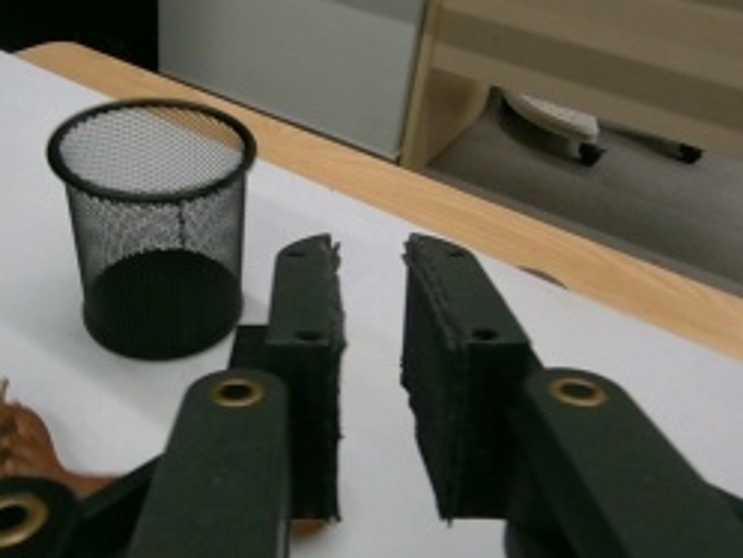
Would the cup be narrow enough for fingers opened to 4 cm? Yes or no?

no

camera fixed. does the cup move left or right to get centred horizontally?

right

